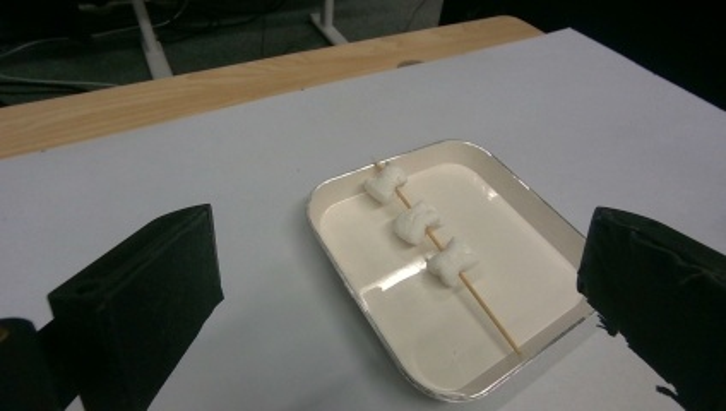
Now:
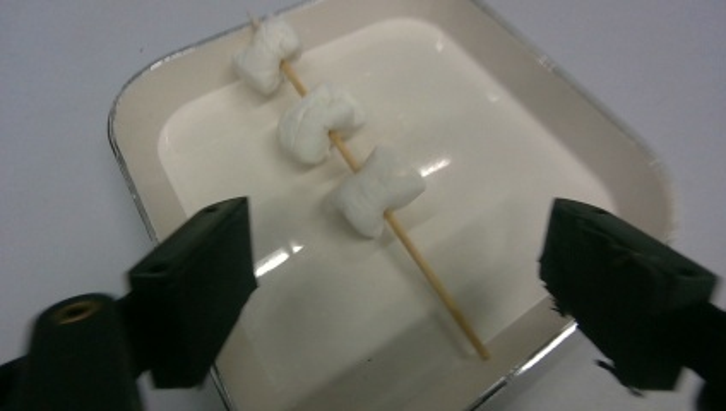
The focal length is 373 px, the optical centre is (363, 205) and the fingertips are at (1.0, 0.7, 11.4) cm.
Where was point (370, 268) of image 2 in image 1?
[450, 304]
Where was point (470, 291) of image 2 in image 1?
[508, 318]
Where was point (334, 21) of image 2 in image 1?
[417, 165]
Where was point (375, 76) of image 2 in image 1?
[441, 197]
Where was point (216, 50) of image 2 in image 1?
[356, 177]
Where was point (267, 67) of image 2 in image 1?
[389, 190]
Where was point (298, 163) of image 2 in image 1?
[406, 243]
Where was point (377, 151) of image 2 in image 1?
[454, 239]
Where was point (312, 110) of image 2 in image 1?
[419, 215]
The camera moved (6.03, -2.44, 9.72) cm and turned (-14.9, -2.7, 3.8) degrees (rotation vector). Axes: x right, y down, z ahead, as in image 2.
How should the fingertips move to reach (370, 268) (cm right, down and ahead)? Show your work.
Match in image 1: (450, 304)
Lens distortion: small
Without the rotation = (450, 304) rotated by (14.9, 2.7, -3.8) degrees = (469, 199)
Parallax in x = 469 - 370 = 99 px
Pixels from centre = 469 - 363 = 106 px
Depth = (focal length * move right - pixels from centre * move ahead) / parallax = (373 * 6.03 - 106 * 9.72) / 99 = (2249.19 - 1030.32) / 99 = 1218.87 / 99 = 12.3 cm
Right of the camera = (x - centre x) * depth / focal length = (370 - 363) * 12.3 / 373 = 0.2 cm
Down from the camera = (y - centre y) * depth / focal length = (268 - 205) * 12.3 / 373 = 2.1 cm
Offset = (right, down, depth) - fingertips = (0.2, 2.1, 12.3) - (1.0, 0.7, 11.4) = (-0.8, 1.4, 0.9) cm
Between the fingers? maybe
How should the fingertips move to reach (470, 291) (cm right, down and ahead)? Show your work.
Match in image 1: (508, 318)
Lens distortion: small
Without the rotation = (508, 318) rotated by (14.9, 2.7, -3.8) degrees = (526, 209)
Parallax in y = 209 - 291 = -82 px
Pixels from centre = 209 - 205 = 4 px
Depth = (focal length * move down - pixels from centre * move ahead) / parallax = (373 * (-2.44) - 4 * 9.72) / (-82) = (-910.12 - 38.88) / (-82) = -949 / (-82) = 11.6 cm
Right of the camera = (x - centre x) * depth / focal length = (470 - 363) * 11.6 / 373 = 3.3 cm
Down from the camera = (y - centre y) * depth / focal length = (291 - 205) * 11.6 / 373 = 2.7 cm
Offset = (right, down, depth) - fingertips = (3.3, 2.7, 11.6) - (1.0, 0.7, 11.4) = (2.3, 2.0, 0.2) cm
Between the fingers? no
